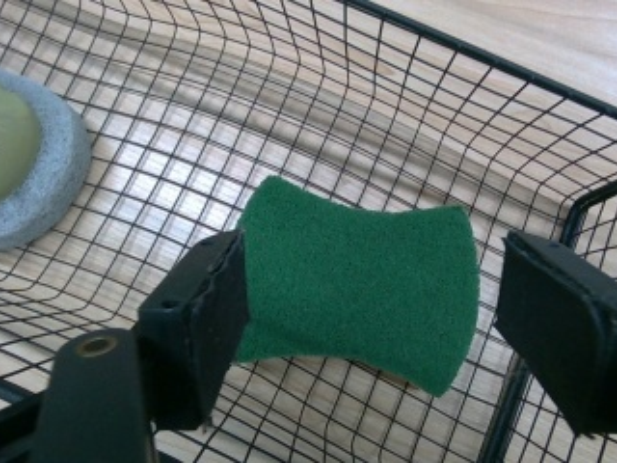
The actual distance between the green scouring sponge @ <363, 280> and the spot at pixel <498, 103> is close to 12 cm.
Along the camera's viewing axis, the spot at pixel <498, 103> is 20 cm out.
From the viewpoint of this photo, the spot at pixel <78, 108> is 21 cm away.
Seen from the camera, the green scouring sponge @ <363, 280> lies at a depth of 16 cm.
The vector from the spot at pixel <78, 108> to the spot at pixel <463, 332> has a length of 21 cm.
The spot at pixel <241, 149> appears at a camera distance of 21 cm.
When the spot at pixel <384, 373> and the spot at pixel <463, 332> are compared by camera distance, the farther is the spot at pixel <384, 373>.
